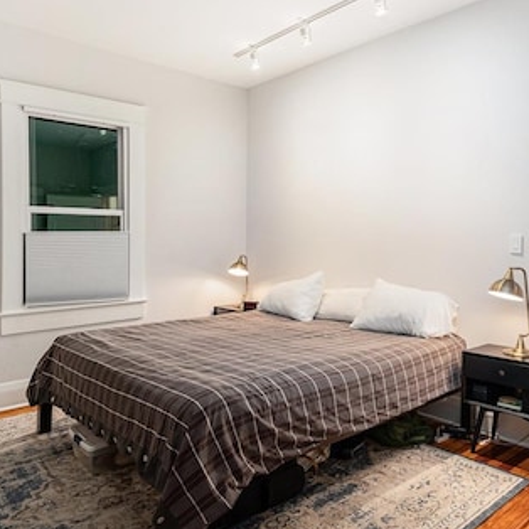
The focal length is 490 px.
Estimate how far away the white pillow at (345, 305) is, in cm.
375.0
